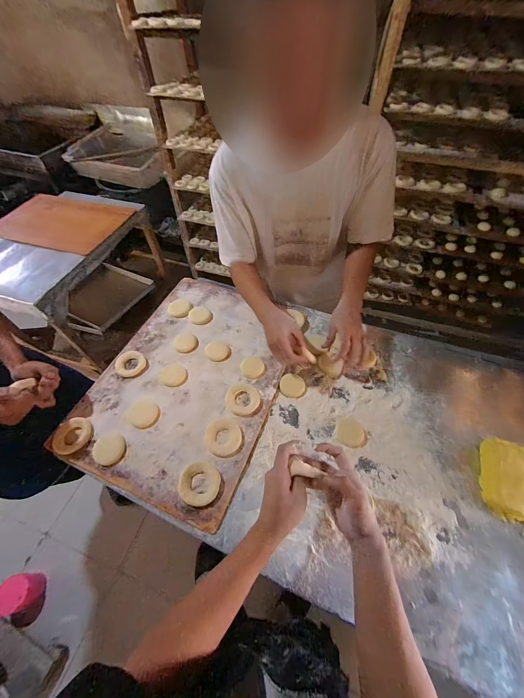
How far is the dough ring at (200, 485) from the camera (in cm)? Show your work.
Edges: (199, 461), (199, 508)
Physical size ≈ 9.4 cm
Size in the image = 508 − 461 = 47 px
Focal length ≈ 270 px
Depth = focal length × physical size ÷ size in the image = 270 × 9.4 ÷ 47 = 54.0 cm
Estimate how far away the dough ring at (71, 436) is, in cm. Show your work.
Edges: (52, 437), (92, 437)
Physical size ≈ 9.0 cm
Size in the image = 92 − 52 = 40 px
Depth = focal length × physical size ÷ size in the image = 270 × 9.0 ÷ 40 = 60.8 cm
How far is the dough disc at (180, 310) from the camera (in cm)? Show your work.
Edges: (167, 309), (192, 308)
Physical size ≈ 7.5 cm
Size in the image = √((192 − 167)² + (309 − 308)²) = 25 px
Depth = focal length × physical size ÷ size in the image = 270 × 7.5 ÷ 25 = 81.0 cm
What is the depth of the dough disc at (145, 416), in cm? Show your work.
Edges: (127, 414), (160, 414)
Physical size ≈ 7.8 cm
Size in the image = 160 − 127 = 33 px
Depth = focal length × physical size ÷ size in the image = 270 × 7.8 ÷ 33 = 63.8 cm
